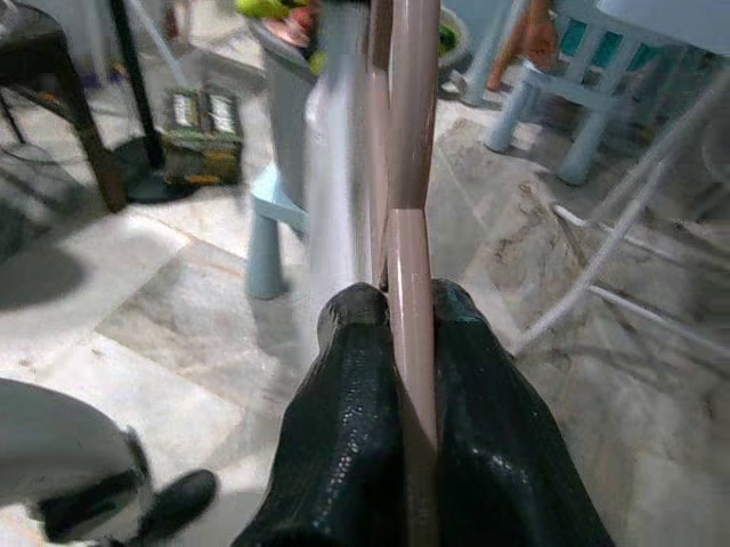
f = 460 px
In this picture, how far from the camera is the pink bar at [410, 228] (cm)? Its depth is about 7.6 cm.
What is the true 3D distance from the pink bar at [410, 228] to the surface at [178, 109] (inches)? Somewhere around 48.5 in.
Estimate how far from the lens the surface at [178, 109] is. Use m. That's 1.146 m.
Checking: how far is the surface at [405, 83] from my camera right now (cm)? The camera is 7.5 cm from the surface at [405, 83].
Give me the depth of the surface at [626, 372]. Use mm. The camera is 963 mm from the surface at [626, 372].
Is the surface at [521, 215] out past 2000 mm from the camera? no
